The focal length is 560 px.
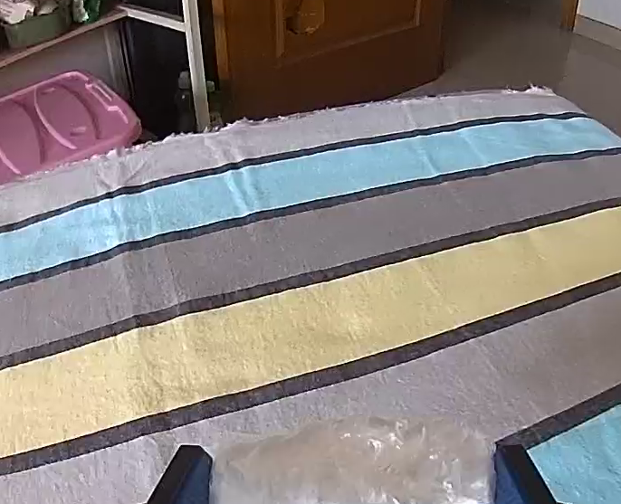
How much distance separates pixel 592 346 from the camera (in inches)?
8.06

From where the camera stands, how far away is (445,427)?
0.113 m

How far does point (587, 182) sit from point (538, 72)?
1.762 metres

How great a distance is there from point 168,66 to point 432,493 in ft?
3.795

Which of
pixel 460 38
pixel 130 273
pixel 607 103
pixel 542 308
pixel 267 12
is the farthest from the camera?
pixel 460 38

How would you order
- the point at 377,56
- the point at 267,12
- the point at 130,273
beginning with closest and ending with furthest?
the point at 130,273 < the point at 267,12 < the point at 377,56

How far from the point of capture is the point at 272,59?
4.018 feet

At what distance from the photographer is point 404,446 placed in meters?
0.111

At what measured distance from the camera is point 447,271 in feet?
0.795

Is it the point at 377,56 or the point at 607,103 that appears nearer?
the point at 377,56

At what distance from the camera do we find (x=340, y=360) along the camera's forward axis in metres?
0.206

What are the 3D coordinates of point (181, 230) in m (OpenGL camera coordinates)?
(-0.064, 0.011, -0.270)

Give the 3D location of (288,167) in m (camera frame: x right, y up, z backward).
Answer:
(-0.013, 0.047, -0.311)

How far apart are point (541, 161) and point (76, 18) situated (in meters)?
1.043

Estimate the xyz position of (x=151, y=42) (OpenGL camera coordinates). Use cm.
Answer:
(-34.9, 46.1, -112.2)

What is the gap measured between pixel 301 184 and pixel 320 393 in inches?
5.35

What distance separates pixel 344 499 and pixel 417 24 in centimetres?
158.6

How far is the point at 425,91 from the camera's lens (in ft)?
5.267

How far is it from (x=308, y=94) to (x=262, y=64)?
0.575 ft

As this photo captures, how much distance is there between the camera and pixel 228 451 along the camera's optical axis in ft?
0.390

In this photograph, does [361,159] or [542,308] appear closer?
[542,308]

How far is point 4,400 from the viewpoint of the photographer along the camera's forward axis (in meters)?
0.193

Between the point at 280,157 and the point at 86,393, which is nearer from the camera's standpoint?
the point at 86,393
